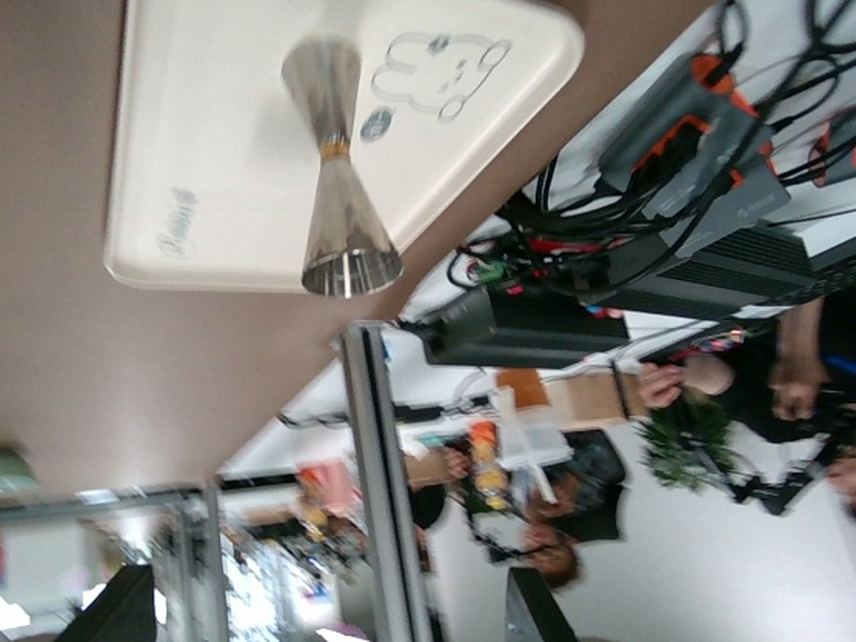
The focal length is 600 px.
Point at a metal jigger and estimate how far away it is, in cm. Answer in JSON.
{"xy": [351, 254], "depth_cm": 26.4}
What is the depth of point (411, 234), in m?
0.471
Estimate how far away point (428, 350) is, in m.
0.708
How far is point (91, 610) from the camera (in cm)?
12.4
